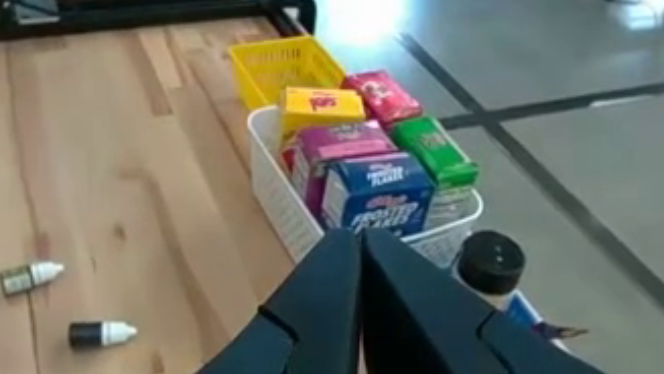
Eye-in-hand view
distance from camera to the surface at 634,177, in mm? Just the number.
2183

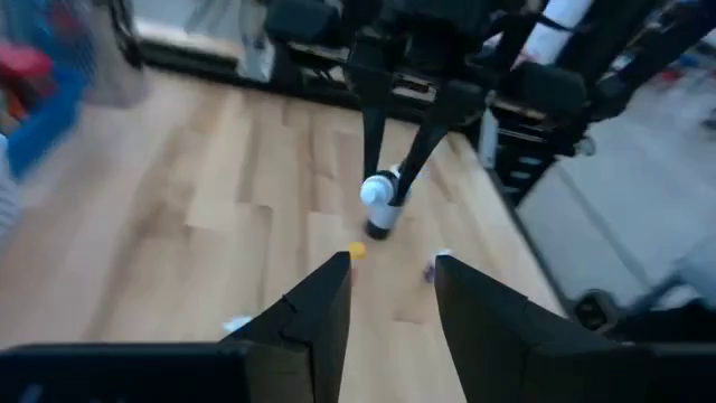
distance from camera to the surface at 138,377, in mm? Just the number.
36

